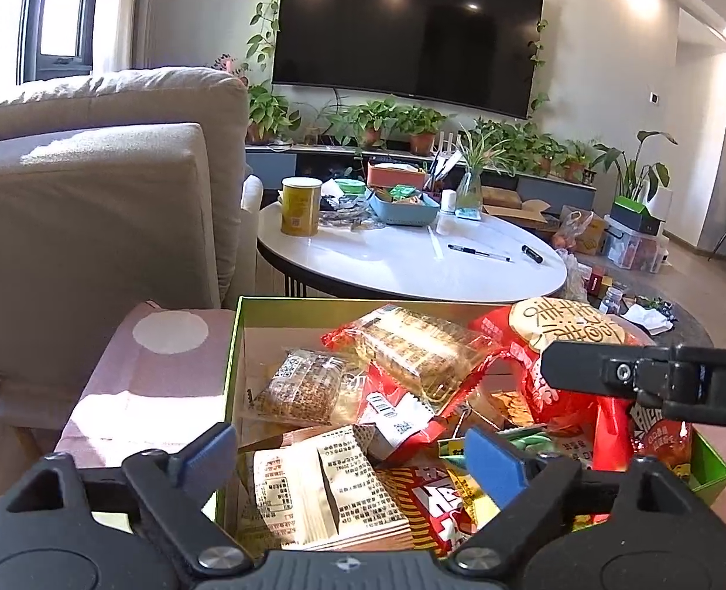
distance from camera to the beige sofa located at column 56, row 200? Write "None" for anything that's not in the picture.
Answer:
0.356 metres
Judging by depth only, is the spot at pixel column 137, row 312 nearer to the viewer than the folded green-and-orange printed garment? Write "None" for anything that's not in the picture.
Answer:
None
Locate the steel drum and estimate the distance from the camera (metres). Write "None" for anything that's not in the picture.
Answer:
None
